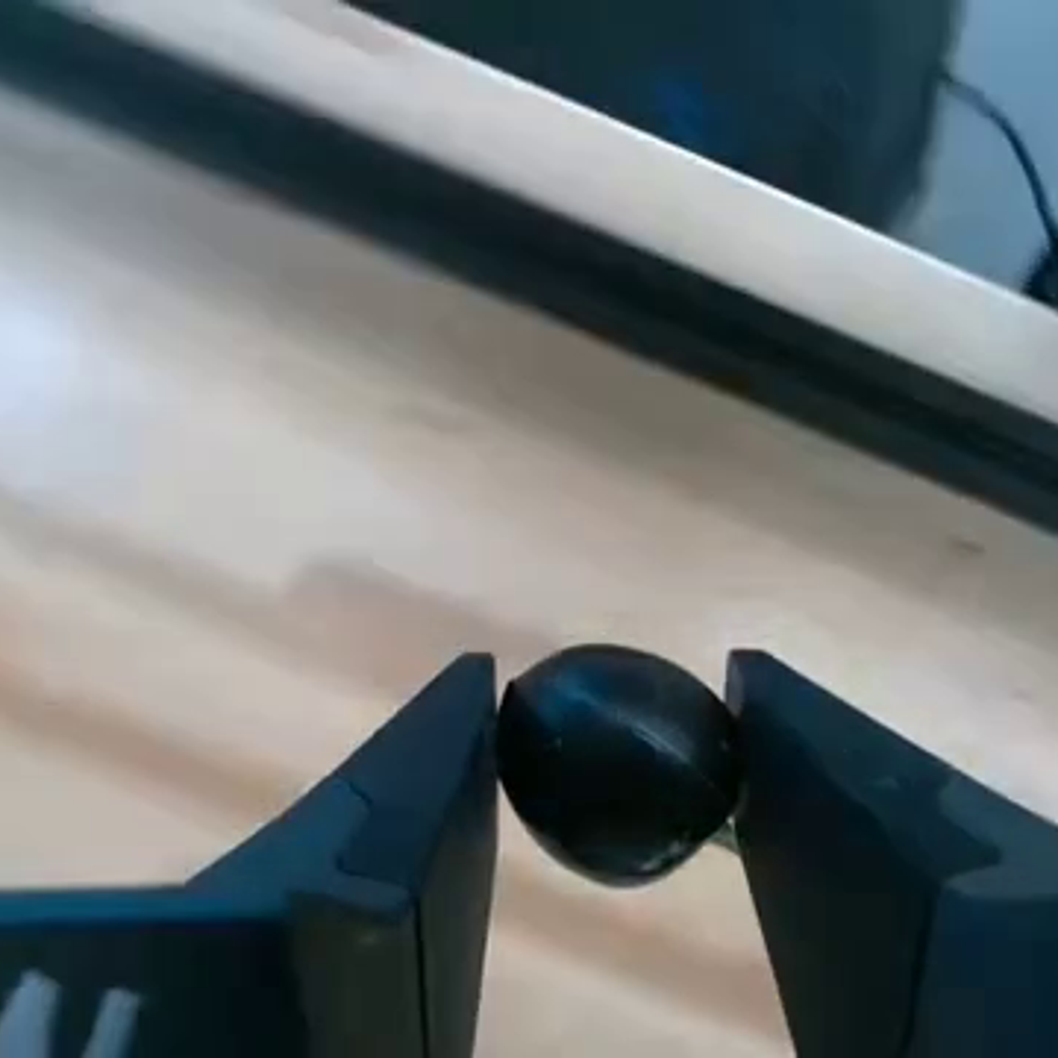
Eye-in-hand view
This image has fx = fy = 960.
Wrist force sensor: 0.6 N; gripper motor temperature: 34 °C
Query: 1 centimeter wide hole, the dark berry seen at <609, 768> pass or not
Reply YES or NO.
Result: NO.
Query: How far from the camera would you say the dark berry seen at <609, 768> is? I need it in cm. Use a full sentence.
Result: From the lens, the dark berry seen at <609, 768> is about 9.3 centimeters away.
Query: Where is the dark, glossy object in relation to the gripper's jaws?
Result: It is held between the two jaws of the gripper.
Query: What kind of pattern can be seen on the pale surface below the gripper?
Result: The pale surface has soft, wood-like streaks of light and darker brown.
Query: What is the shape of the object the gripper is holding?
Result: It is rounded, roughly like a ball or an egg.
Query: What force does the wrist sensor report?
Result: 0.6 N
